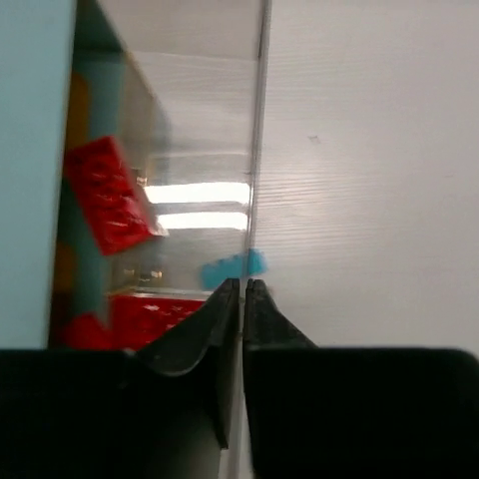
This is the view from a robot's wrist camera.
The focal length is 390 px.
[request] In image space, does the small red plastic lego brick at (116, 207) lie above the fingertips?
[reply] Yes.
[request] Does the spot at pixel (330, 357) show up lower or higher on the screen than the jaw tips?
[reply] The spot at pixel (330, 357) is lower in the picture.
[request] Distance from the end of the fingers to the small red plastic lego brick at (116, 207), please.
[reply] Something like 127 mm.
